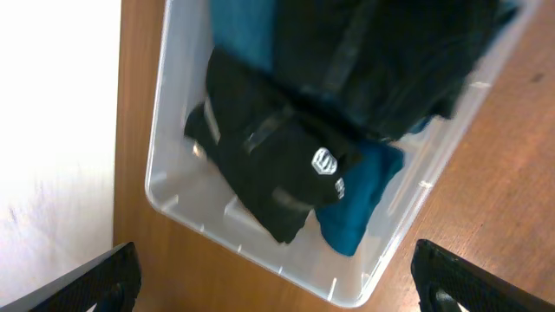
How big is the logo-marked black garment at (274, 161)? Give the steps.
True span ≈ 18.0 cm
Opposite edges: (199, 105), (330, 203)
Apparent span = √((330 − 199)² + (203 − 105)²) = 164 px
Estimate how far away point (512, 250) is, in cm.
33.5
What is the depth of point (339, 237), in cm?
29.3
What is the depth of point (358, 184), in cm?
27.7
